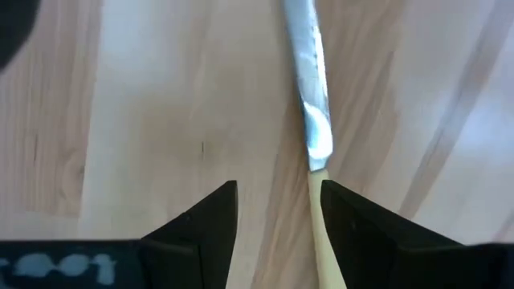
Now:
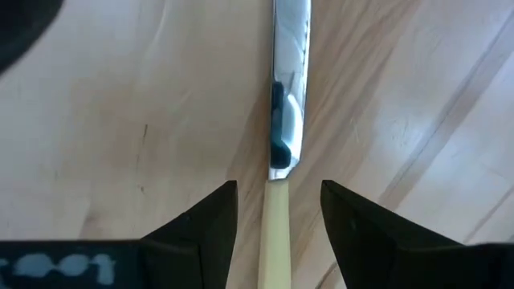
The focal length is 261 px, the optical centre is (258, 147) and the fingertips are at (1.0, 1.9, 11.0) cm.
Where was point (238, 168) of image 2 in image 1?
[281, 164]
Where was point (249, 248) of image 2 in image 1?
[301, 243]
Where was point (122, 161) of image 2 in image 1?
[185, 171]
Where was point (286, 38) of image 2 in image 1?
[302, 50]
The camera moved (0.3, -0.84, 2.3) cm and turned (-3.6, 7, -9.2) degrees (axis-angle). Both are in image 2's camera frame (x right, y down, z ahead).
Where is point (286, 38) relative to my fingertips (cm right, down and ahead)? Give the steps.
Same point in image 1: (302, 50)
Lens distortion: small
Without the rotation = (302, 50) rotated by (3.6, -7, 9.2) degrees = (287, 39)
Parallax in x = 287 − 286 = 1 px, too small to triangulate
Depth ≈ 10.3 cm
Right of the camera = (x − centre x) × depth ÷ focal length = (286 − 258) × 10.3 ÷ 261 = 1.1 cm
Down from the camera = (y − centre y) × depth ÷ focal length = (38 − 147) × 10.3 ÷ 261 = -4.3 cm
Offset = (right, down, depth) − fingertips = (1.1, -4.3, 10.3) − (1.0, 1.9, 11.0) = (0.1, -6.2, -0.7) cm
Would closing now pinch that exact spot? no
